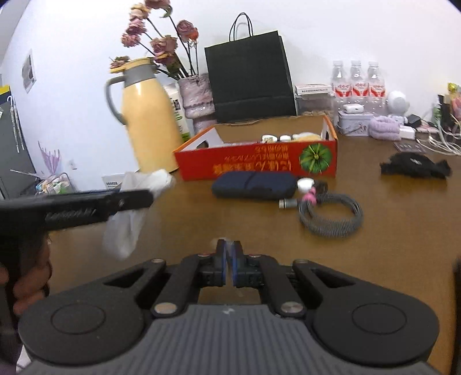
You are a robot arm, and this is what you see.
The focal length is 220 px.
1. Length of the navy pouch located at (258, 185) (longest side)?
14.4 centimetres
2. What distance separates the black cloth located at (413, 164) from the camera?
28.1 centimetres
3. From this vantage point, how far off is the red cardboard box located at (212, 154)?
41.1 centimetres
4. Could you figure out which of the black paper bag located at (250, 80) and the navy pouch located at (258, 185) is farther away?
the black paper bag
